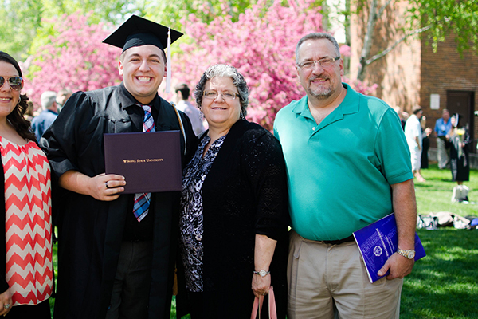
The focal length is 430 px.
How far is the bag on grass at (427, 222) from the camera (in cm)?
709.4
